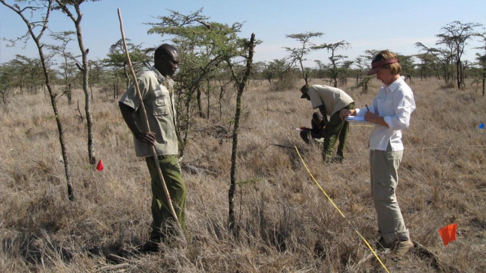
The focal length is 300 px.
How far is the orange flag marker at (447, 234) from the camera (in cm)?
229.9
